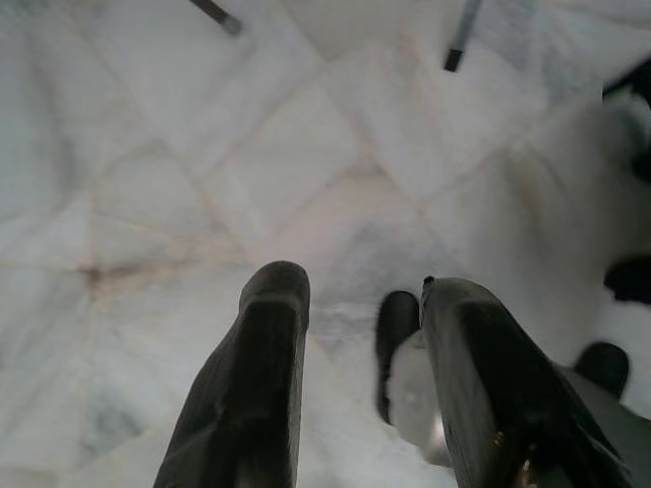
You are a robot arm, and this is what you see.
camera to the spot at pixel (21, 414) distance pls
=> approx. 67 centimeters
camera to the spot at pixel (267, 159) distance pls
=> approx. 67 centimeters
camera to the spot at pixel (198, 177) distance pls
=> approx. 67 centimeters
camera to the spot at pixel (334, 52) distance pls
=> approx. 67 centimeters
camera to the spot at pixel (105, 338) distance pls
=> approx. 67 centimeters
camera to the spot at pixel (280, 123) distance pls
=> approx. 67 centimeters
